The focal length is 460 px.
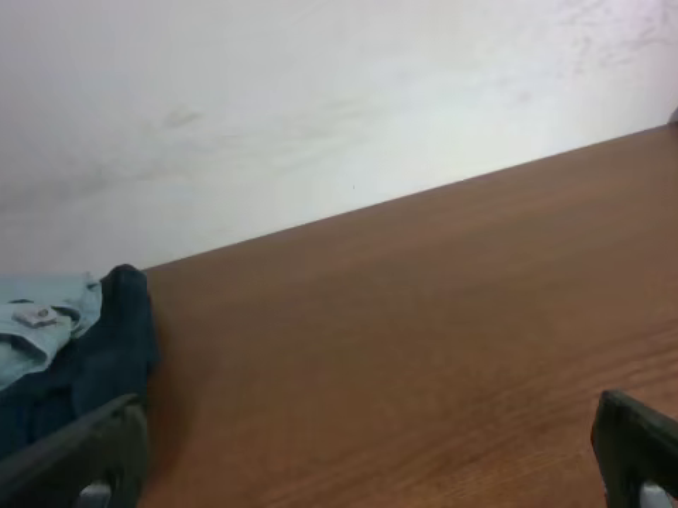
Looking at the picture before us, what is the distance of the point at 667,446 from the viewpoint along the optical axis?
0.225 feet

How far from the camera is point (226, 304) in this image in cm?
48.7

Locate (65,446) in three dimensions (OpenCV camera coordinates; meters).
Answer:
(-0.043, 0.030, 0.075)

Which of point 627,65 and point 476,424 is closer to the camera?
point 476,424

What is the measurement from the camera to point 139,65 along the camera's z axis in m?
0.52

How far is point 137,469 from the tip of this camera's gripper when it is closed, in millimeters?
48

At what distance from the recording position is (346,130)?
590mm

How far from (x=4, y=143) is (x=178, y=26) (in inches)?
8.99

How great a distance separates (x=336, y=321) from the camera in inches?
16.53

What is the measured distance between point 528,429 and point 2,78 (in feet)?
1.94

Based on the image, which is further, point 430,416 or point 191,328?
point 191,328

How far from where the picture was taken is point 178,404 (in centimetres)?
37.0

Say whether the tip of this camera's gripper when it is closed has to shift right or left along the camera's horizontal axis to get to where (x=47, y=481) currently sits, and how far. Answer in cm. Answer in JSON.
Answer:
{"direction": "left", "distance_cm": 4.9}

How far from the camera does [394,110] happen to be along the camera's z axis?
590 millimetres

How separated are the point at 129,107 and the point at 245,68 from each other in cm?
13.7

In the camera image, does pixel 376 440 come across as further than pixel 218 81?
No

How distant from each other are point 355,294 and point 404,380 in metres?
0.13

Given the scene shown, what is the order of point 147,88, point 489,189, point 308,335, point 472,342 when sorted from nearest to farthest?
point 472,342 → point 308,335 → point 147,88 → point 489,189

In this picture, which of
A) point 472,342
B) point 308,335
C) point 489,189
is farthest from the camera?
point 489,189

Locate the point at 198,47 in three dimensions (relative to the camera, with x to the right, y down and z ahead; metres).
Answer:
(-0.154, -0.229, 0.519)

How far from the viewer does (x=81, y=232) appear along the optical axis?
579 mm

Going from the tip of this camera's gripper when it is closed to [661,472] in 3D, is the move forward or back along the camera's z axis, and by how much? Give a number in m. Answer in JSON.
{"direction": "back", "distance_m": 0.025}

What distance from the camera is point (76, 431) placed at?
7.9cm

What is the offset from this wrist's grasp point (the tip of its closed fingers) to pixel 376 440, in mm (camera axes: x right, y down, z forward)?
(18, 88, 203)

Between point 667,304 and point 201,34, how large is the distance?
1.728ft

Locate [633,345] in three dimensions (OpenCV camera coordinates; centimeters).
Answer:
(21.4, 6.6, 31.6)

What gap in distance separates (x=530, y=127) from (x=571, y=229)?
0.23 meters
